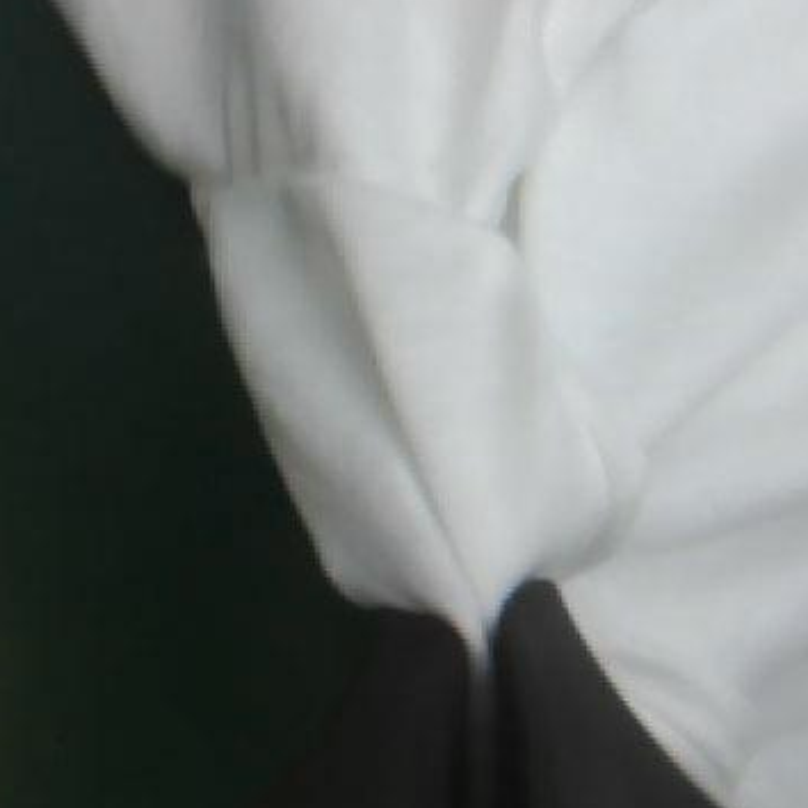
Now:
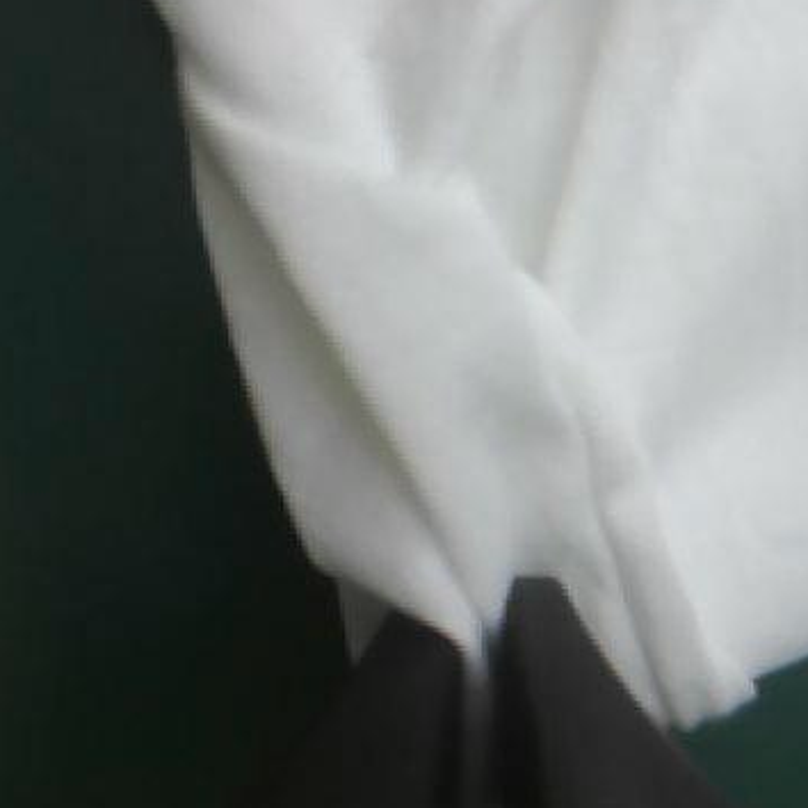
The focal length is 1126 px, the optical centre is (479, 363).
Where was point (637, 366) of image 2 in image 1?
out of view
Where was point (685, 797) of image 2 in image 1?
on the gripper
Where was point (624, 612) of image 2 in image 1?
out of view
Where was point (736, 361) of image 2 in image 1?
out of view
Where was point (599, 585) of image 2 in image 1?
out of view
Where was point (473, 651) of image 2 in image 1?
on the gripper
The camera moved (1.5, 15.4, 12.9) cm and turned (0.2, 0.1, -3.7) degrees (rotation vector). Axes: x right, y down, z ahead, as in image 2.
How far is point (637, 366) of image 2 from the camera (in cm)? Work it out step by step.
In image 1: out of view, so can't triangulate
Depth ≈ 13.0 cm
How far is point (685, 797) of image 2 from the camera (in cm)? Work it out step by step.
In image 1: it moves with the camera, so can't triangulate
Depth ≈ 7.7 cm
